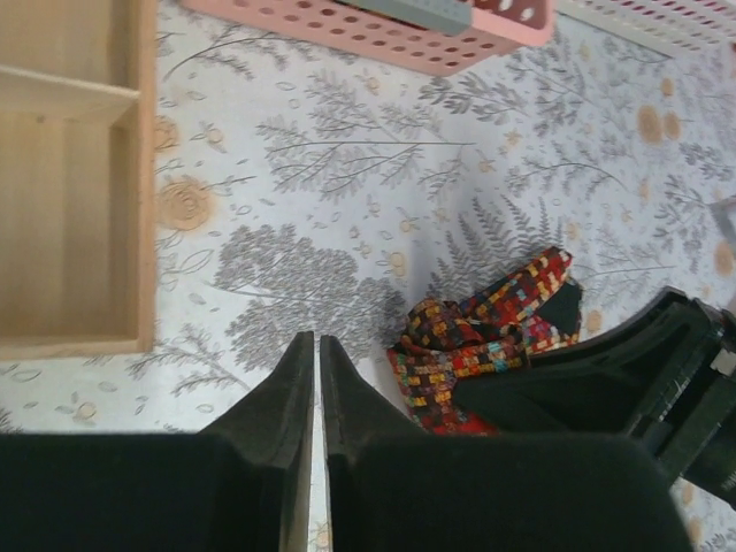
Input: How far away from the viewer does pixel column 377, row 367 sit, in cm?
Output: approx. 32.0 centimetres
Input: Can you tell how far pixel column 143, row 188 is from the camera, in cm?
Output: approx. 20.4 centimetres
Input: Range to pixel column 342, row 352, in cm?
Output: approx. 12.6 centimetres
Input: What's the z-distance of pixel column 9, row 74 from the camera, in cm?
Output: approx. 18.1 centimetres
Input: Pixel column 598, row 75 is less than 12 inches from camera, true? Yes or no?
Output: no
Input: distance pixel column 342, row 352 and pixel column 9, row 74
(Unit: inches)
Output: approx. 6.9 inches
